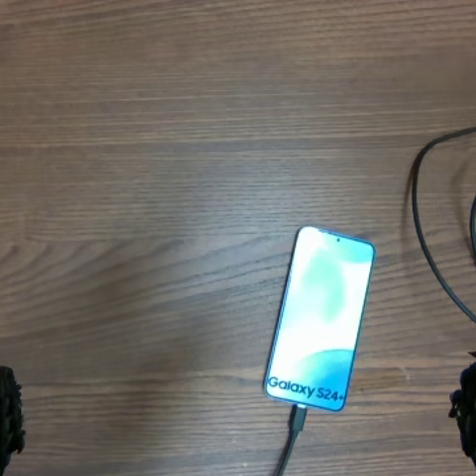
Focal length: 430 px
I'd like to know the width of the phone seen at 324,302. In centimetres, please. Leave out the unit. 7.4
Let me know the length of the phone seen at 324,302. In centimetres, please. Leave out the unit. 15.7
